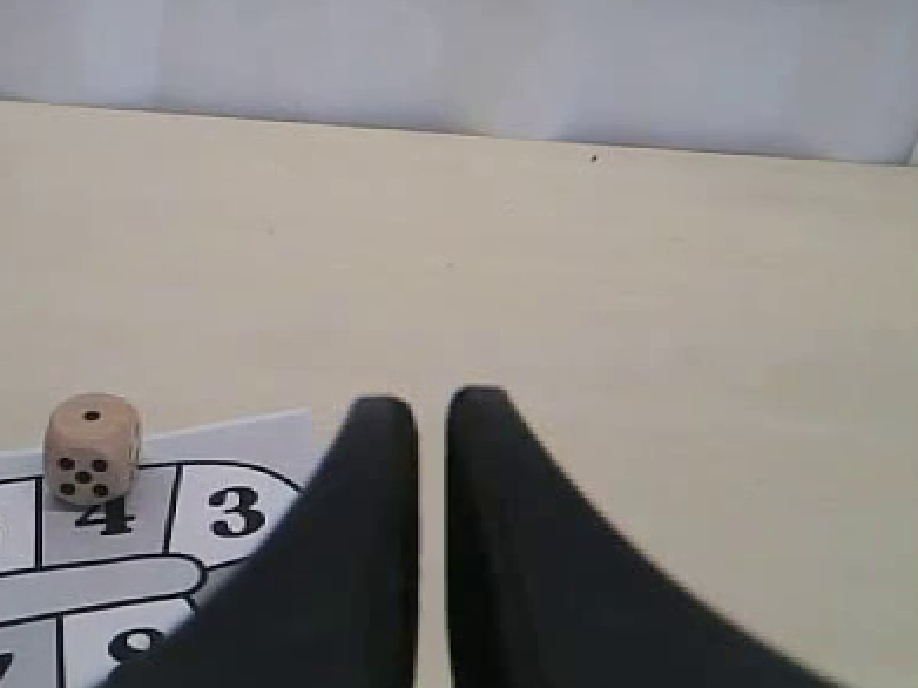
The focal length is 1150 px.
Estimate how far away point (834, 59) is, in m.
0.70
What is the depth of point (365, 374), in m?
0.50
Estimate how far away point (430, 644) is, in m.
0.38
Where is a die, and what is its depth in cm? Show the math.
Position in the image: (92, 435)
Opposite edges: (92, 393), (92, 503)
Apparent span = 503 - 393 = 110 px
True span ≈ 3.9 cm
Depth = focal length * true span / apparent span = 1150 * 3.9 / 110 = 40.8 cm
